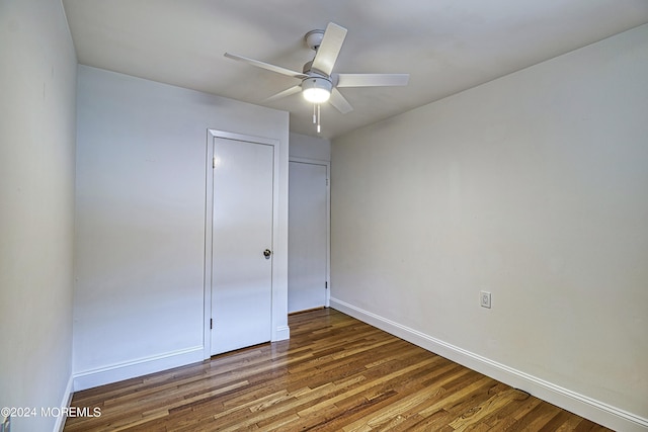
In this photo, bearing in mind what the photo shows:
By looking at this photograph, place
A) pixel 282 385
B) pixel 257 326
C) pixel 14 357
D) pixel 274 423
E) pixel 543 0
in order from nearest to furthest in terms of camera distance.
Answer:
1. pixel 14 357
2. pixel 543 0
3. pixel 274 423
4. pixel 282 385
5. pixel 257 326

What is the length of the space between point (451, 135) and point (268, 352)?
2.70m

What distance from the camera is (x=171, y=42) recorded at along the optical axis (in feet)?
6.48

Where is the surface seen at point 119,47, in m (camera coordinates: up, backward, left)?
(1.15, -2.03, 1.39)

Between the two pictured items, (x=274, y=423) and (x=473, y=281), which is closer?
(x=274, y=423)

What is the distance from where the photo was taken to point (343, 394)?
221 cm

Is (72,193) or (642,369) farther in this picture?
(72,193)

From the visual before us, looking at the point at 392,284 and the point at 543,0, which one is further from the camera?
the point at 392,284

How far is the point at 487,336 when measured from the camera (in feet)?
8.18

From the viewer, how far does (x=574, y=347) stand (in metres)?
2.02

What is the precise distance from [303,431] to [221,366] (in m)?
1.12

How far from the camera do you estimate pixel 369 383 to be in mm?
2352

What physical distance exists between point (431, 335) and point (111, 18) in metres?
3.49

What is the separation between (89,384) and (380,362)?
7.65 feet

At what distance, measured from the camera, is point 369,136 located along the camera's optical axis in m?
3.71

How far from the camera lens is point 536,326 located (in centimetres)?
220

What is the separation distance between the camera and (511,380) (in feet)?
7.62

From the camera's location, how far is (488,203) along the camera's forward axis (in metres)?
2.51

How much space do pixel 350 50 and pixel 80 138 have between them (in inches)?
82.6

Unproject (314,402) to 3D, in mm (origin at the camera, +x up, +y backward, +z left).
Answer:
(-1318, -2111, 68)

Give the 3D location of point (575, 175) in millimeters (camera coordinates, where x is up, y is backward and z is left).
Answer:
(274, -2020, -1702)

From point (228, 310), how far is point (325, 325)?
4.16ft

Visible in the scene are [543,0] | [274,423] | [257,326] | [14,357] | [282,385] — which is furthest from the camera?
[257,326]
